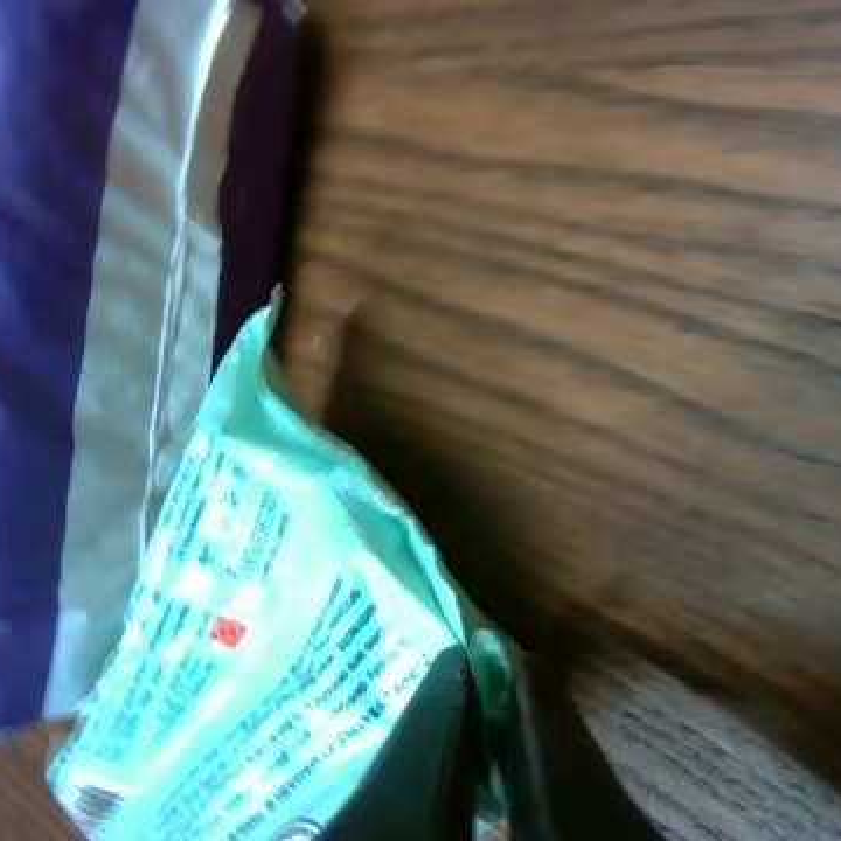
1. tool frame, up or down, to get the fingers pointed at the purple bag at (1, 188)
up
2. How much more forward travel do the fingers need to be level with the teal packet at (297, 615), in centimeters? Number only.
1.3
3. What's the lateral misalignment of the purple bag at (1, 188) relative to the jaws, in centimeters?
6.4 to the left
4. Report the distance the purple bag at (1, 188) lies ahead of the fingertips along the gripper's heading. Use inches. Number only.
1.1
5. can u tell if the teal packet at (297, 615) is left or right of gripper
left
